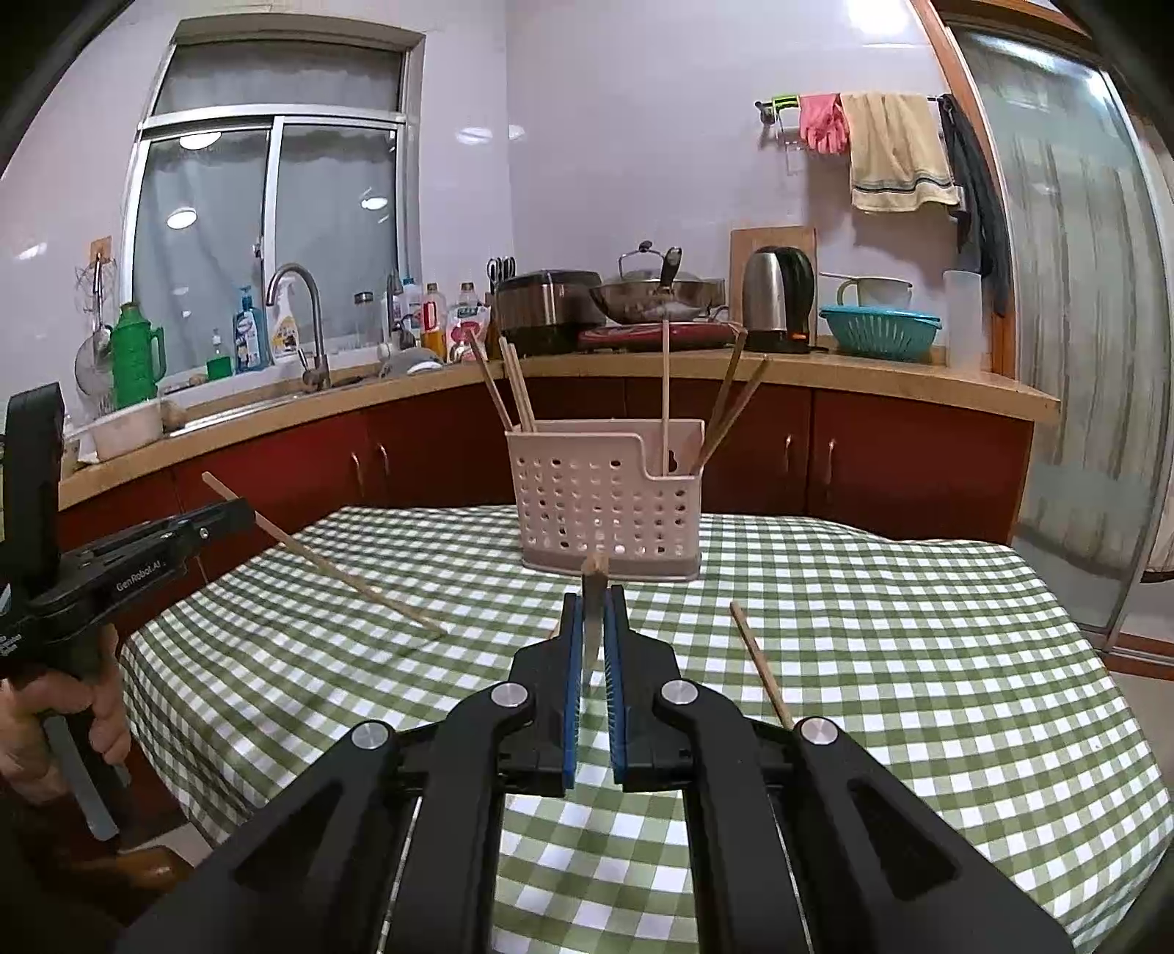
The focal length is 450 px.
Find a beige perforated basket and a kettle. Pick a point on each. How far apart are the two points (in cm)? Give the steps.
Beige perforated basket: pixel (588, 485), depth ≈ 41.3 cm
Kettle: pixel (780, 276), depth ≈ 77.6 cm
Offset in the image plane ≈ 58.0 cm
Depth offset = 77.6 - 41.3 = 36.3 cm
Total distance = √(offset in the image plane² + depth offset²) = √(58.0² + 36.3²) = 68.4 cm
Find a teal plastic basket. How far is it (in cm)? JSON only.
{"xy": [870, 332], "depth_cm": 75.7}
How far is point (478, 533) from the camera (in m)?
0.565
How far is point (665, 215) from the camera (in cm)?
122.1
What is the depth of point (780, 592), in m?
0.390
